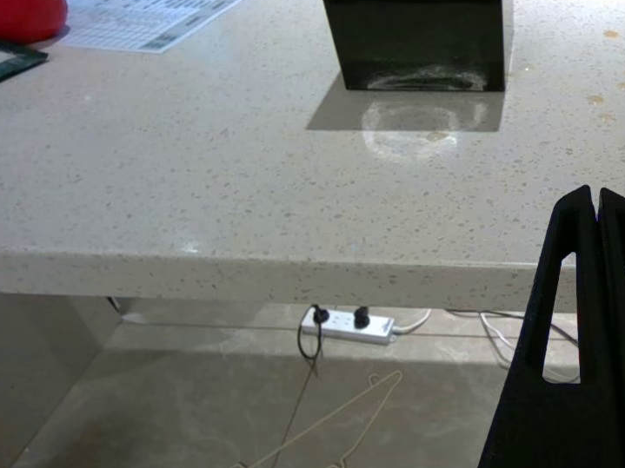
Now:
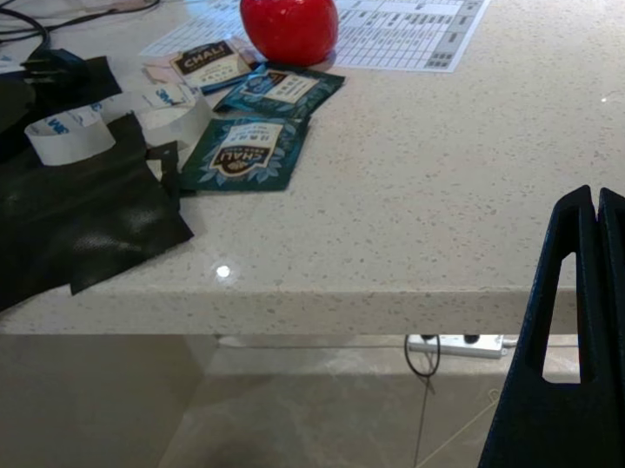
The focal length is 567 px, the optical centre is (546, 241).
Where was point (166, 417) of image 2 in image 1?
[50, 387]
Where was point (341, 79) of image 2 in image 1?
[43, 56]
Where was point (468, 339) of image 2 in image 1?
[358, 324]
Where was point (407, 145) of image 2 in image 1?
[54, 119]
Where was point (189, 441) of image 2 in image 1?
[72, 411]
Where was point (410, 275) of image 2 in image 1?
out of view
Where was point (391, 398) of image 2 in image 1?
[274, 378]
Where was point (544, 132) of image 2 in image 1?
[194, 111]
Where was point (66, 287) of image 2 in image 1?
out of view
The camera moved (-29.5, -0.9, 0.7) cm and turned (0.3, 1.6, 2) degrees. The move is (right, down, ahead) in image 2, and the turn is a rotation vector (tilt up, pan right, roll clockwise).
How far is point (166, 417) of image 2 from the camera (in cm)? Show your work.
In image 1: (50, 387)
Lens distortion: small
With the camera's turn undone = (50, 387) rotated by (-0.3, -1.6, -2) degrees = (26, 412)
Shift in x = 26 - 166 = -140 px
Pixels from centre = 26 - 546 = -520 px
Depth = (focal length · move right - pixels from centre · move ahead) / shift = (567 · (-29.5) - (-520) · 0.7) / (-140) = (-16726.5 - (-364)) / (-140) = -16362.5 / (-140) = 116.9 cm
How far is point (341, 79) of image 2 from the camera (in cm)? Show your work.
In image 1: (43, 56)
Lens distortion: too large to triangulate
Estimated depth ≈ 48.3 cm
